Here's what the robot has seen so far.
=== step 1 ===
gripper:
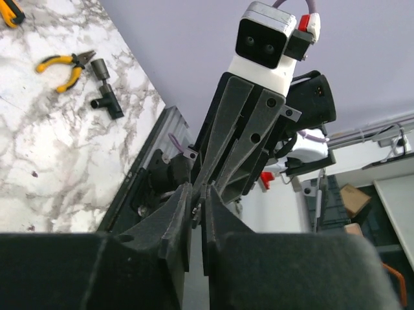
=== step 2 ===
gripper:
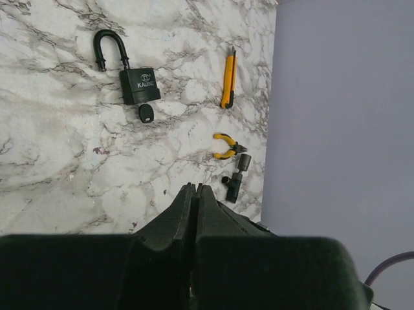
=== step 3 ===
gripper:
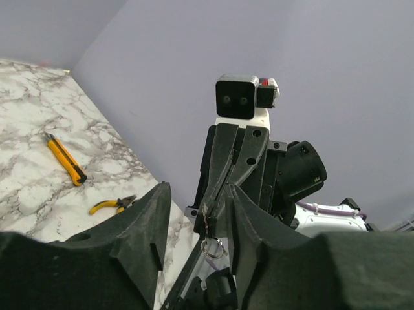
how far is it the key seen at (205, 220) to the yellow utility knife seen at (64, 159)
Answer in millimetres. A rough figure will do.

About 525 mm, straight-line.

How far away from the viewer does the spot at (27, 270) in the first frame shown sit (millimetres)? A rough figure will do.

31 mm from the camera.

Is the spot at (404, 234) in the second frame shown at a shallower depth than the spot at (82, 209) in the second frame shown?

No.

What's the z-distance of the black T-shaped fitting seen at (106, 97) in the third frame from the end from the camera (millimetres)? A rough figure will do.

The camera is 539 mm from the black T-shaped fitting seen at (106, 97) in the third frame from the end.

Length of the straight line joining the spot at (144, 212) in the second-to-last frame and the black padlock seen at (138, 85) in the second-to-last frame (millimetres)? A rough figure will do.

It's about 202 mm.

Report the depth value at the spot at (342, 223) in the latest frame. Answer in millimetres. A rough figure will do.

420 mm, roughly.

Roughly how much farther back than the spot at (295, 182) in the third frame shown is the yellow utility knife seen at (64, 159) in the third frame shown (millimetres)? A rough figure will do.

By about 267 mm.

